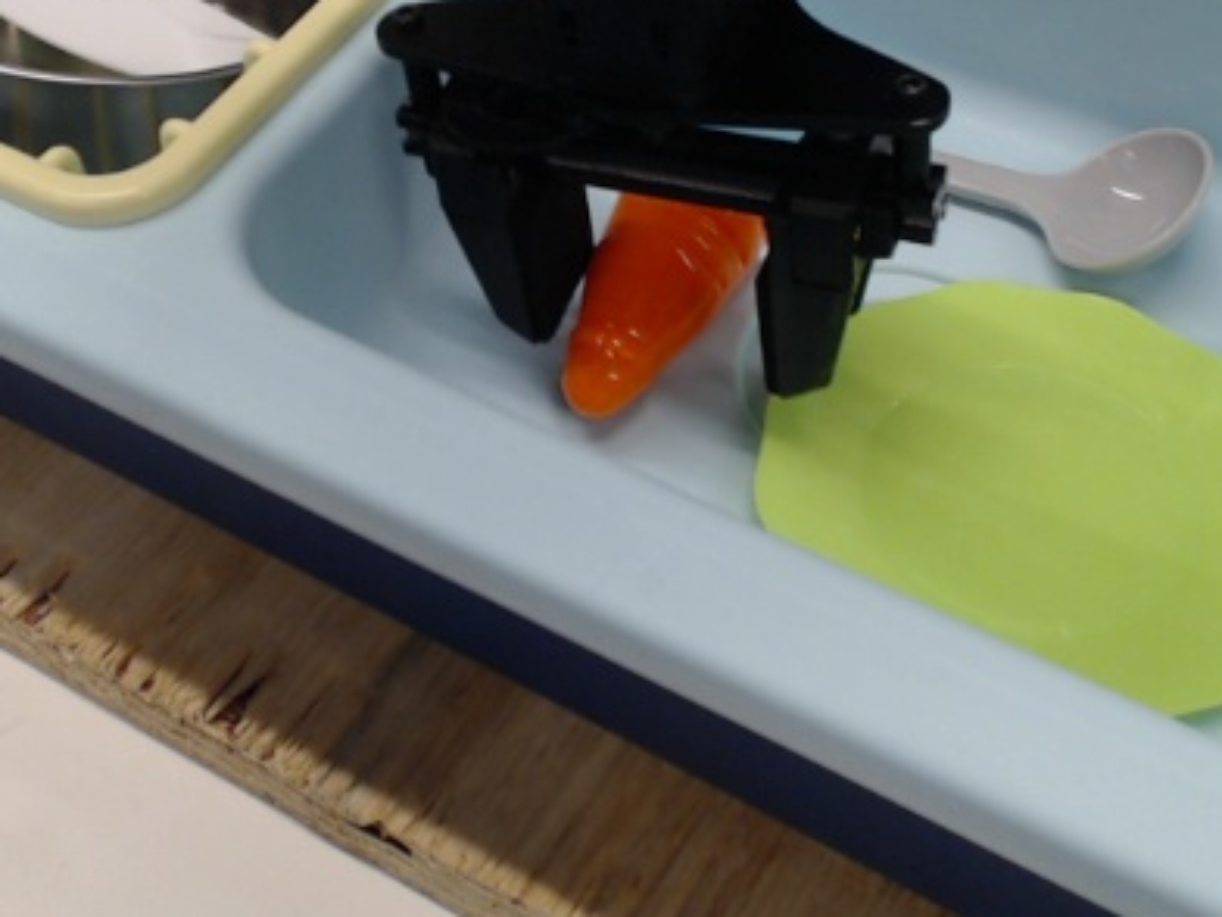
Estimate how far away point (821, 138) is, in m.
0.318
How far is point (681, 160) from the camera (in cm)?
32.9
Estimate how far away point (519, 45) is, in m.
0.329
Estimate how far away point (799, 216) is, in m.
0.314
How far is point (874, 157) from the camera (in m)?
0.316
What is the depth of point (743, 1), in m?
0.318
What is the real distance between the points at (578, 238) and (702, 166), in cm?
5.6
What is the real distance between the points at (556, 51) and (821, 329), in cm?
6.8
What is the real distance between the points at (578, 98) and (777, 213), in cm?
3.9
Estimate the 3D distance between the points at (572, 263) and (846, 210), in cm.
8.1
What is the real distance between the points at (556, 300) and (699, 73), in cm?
8.1
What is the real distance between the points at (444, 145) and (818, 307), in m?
0.072
